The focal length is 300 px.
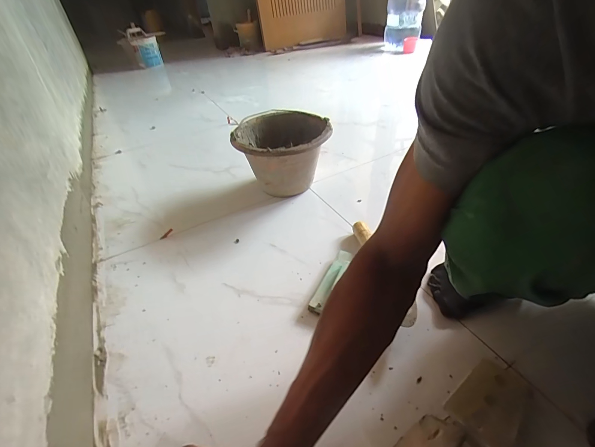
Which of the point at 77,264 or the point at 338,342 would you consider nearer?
the point at 338,342

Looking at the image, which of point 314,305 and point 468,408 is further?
point 314,305

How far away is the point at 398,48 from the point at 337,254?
2.32m

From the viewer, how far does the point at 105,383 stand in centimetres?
46.1

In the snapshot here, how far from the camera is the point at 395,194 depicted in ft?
1.12

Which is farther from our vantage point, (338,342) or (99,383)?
(99,383)

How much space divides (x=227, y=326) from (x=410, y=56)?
243.5 centimetres

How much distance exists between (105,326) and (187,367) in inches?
7.70

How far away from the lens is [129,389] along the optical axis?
1.484 ft

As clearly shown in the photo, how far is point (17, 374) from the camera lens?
32.7cm

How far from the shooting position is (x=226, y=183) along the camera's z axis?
94.0 cm

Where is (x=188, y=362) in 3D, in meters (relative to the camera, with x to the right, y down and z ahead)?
(-0.175, 0.224, 0.477)

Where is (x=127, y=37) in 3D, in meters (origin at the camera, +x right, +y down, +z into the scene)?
(-1.281, -1.402, 2.230)

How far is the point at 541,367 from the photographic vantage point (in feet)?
1.43

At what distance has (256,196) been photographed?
0.80 meters

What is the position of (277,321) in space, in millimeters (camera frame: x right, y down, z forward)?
(-35, 172, 517)

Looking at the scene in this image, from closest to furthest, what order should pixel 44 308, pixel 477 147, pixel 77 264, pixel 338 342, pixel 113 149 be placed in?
pixel 477 147
pixel 338 342
pixel 44 308
pixel 77 264
pixel 113 149

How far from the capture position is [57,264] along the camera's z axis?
52.4 centimetres

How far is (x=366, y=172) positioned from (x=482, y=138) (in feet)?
2.32

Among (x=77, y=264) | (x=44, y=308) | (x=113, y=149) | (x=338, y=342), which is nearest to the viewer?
(x=338, y=342)

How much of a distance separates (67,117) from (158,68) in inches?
61.89

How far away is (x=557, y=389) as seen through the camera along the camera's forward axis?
42.3 cm

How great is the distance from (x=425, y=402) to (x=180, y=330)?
0.40 meters
